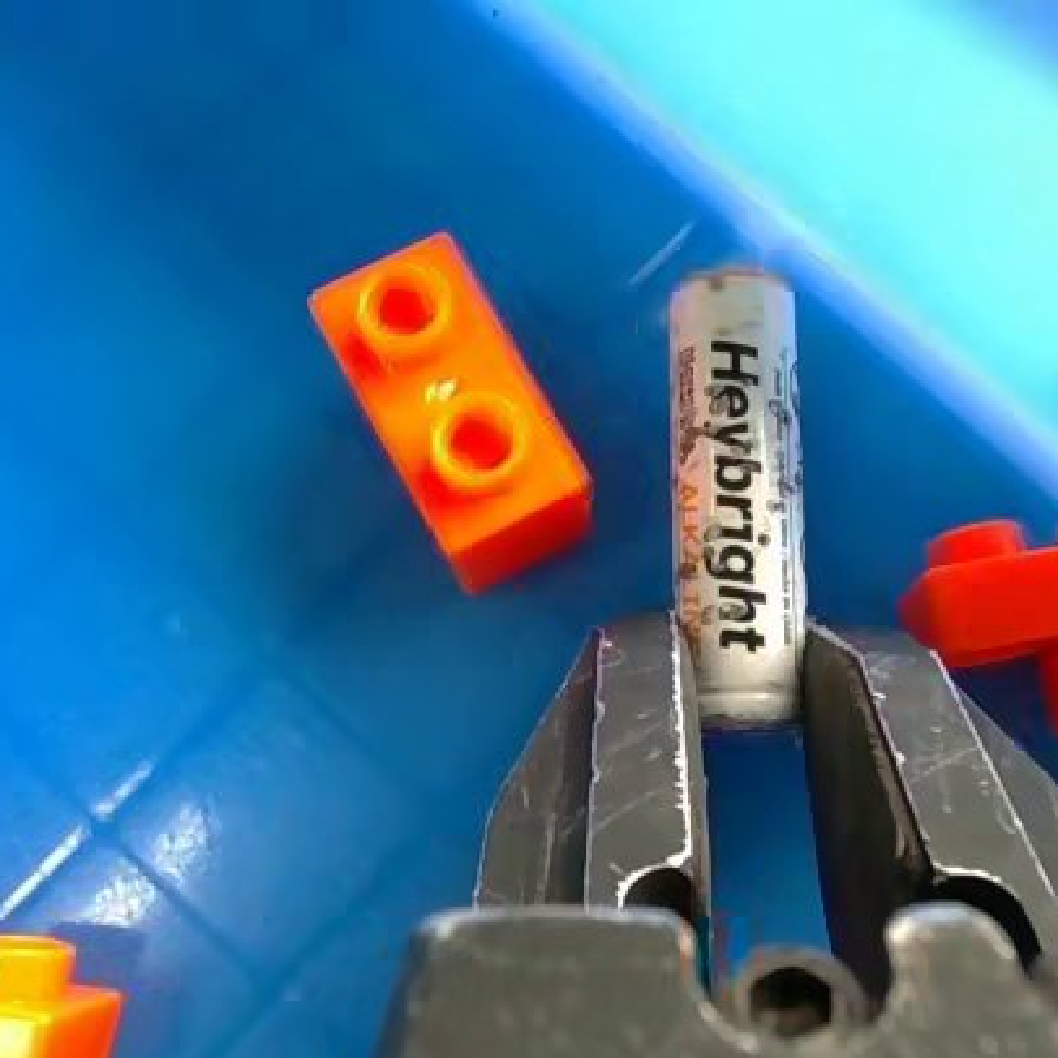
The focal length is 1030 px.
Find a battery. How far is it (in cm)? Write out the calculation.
Position in the image: (733, 496)
Edges: (727, 269), (746, 725)
Apparent span = sqrt((746 - 727)**2 + (725 - 269)**2) = 456 px
True span ~ 4.7 cm
Depth = focal length * true span / apparent span = 1030 * 4.7 / 456 = 10.6 cm
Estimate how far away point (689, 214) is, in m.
0.12
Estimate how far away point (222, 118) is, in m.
0.12
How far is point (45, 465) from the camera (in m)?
0.11
